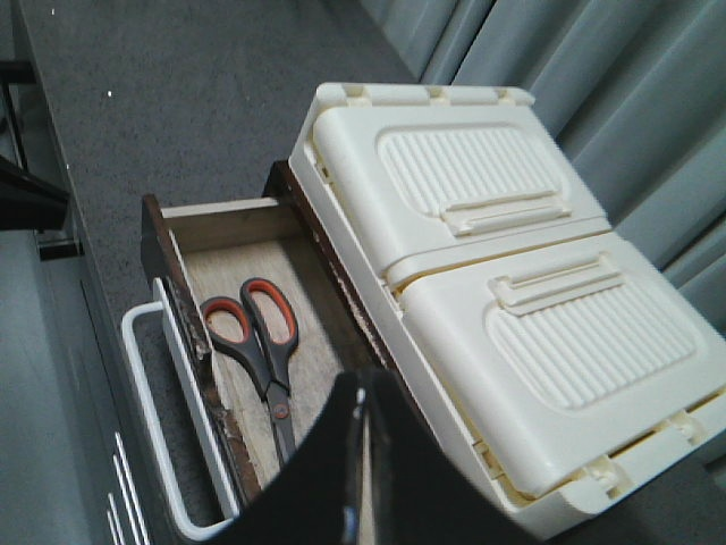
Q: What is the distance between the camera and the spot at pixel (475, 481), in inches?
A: 13 in.
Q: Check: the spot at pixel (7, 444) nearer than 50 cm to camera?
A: no
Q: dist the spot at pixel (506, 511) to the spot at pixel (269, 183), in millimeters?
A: Approximately 312 mm.
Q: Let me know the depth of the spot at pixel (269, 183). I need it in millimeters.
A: Around 480 mm.
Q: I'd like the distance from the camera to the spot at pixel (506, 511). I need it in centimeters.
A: Around 31 cm.
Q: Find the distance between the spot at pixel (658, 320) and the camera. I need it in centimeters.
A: 41 cm, roughly.
